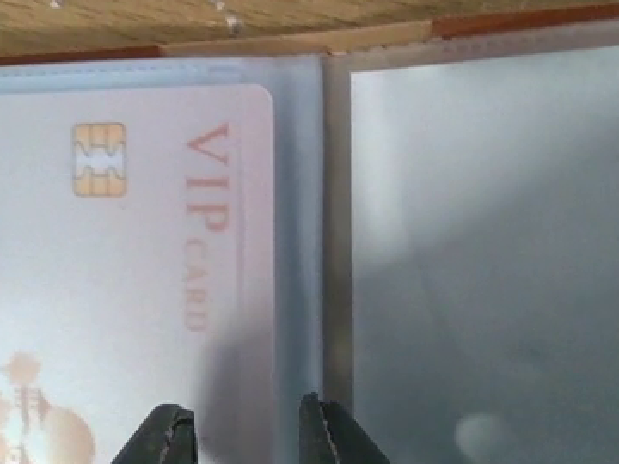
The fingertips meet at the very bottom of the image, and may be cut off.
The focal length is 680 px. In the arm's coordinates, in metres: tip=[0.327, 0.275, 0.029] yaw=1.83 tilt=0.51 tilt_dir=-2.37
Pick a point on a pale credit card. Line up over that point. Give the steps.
Pale credit card: pixel (110, 212)
Spot straight below the gripper: (255, 432)
Gap right in the image ≈ -0.021 m
Gap up in the image ≈ 0.033 m
Image right, in the arm's axes = (cos(yaw), sin(yaw)) = (cos(1.83), sin(1.83)) = (-0.256, 0.967)
Image up, in the arm's axes = (-sin(yaw), cos(yaw)) = (-0.967, -0.256)
Move = gap right * image right + gap up * image up = -0.021 * (-0.256, 0.967) + 0.033 * (-0.967, -0.256) = (-0.027, -0.029) m
New position = tip + move = (0.327, 0.275) + (-0.027, -0.029) = (0.300, 0.246) m
Distance to move = sqrt((-0.027)^2 + (-0.029)^2) = 0.040 m
Lined up already (within 0.02 m)? 0.040 >= 0.02, so no
